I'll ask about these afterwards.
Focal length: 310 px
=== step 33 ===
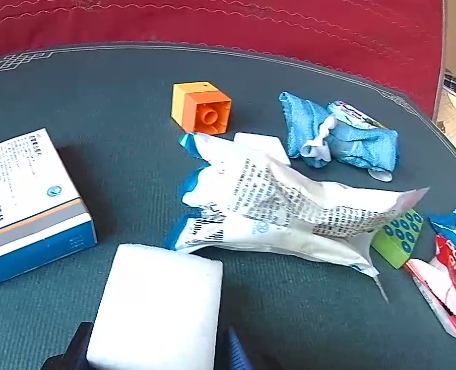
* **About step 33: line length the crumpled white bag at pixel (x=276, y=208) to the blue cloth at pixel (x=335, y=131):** 13.0cm
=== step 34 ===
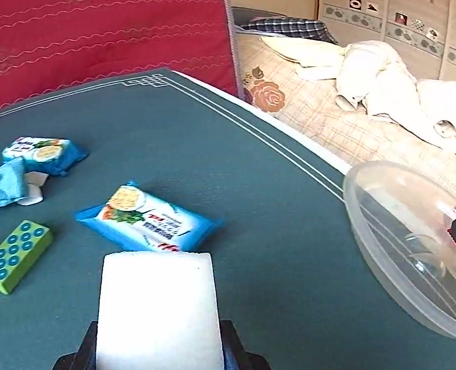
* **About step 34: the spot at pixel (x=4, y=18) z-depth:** 44.2cm
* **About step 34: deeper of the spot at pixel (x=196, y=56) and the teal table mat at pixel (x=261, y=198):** the spot at pixel (x=196, y=56)
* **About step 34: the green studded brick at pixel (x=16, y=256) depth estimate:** 17.6cm
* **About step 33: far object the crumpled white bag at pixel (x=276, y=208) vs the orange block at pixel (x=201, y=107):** the orange block
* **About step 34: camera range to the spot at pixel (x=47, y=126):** 36.9cm
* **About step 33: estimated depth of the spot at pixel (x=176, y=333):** 9.3cm
